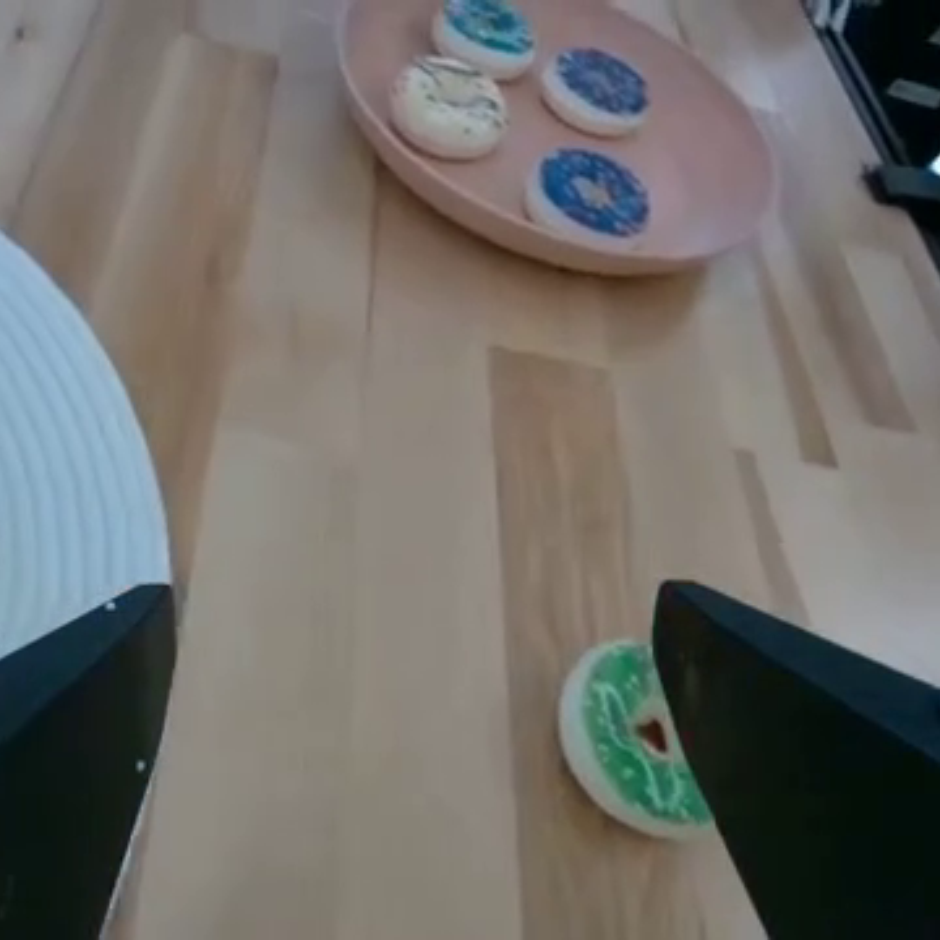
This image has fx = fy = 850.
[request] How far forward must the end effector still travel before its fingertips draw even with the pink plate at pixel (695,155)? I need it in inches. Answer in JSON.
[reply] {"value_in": 12.0}
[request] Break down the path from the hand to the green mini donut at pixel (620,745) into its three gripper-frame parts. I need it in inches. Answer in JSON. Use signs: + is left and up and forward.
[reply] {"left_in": -2.2, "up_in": -2.9, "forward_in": 2.8}
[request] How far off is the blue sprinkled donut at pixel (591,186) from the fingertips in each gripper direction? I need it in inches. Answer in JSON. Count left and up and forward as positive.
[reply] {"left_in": -3.3, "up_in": 2.0, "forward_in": 9.7}
